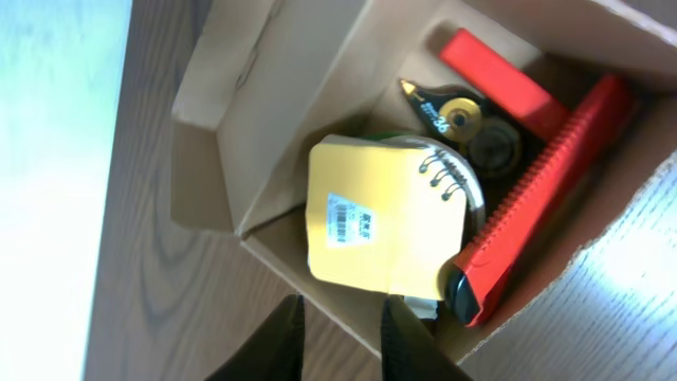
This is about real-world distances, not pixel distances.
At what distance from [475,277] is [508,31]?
0.533 feet

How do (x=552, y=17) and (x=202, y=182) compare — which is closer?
(x=552, y=17)

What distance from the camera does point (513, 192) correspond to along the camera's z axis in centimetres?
18.0

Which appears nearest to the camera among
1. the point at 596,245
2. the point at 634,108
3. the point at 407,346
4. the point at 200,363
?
the point at 407,346

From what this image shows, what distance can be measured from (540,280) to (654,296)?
0.432ft

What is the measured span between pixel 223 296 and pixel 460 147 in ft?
0.911

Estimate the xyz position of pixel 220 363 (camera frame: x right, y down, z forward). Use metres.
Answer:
(-0.135, 0.193, 0.382)

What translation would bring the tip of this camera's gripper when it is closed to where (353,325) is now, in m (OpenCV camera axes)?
(0.008, 0.042, 0.097)

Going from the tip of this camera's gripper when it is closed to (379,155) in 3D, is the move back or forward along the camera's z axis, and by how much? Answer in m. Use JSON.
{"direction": "forward", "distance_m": 0.077}

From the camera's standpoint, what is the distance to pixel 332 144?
182 millimetres

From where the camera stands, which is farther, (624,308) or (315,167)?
(624,308)

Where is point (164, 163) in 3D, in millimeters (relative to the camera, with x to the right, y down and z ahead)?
(-182, -28, 351)

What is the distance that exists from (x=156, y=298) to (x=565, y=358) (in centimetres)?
40.9

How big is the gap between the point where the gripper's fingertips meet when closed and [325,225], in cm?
9.1

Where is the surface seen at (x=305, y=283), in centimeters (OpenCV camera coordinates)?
(-2.1, 5.3, 20.0)

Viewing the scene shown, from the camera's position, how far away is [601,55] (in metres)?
0.169

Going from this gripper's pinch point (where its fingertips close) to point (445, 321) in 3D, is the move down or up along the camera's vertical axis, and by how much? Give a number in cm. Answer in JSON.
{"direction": "down", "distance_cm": 4.2}

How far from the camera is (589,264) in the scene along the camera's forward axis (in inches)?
9.15

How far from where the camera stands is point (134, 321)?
0.420 m

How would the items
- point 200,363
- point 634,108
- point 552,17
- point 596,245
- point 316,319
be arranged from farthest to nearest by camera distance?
point 200,363, point 316,319, point 596,245, point 634,108, point 552,17

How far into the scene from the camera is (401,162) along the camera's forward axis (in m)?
0.169

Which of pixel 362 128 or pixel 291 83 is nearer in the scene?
pixel 291 83

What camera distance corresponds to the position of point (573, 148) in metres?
0.178

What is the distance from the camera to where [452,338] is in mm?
185

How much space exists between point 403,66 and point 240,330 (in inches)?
11.92

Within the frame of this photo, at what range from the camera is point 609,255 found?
0.746ft

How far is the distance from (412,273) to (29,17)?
0.348 metres
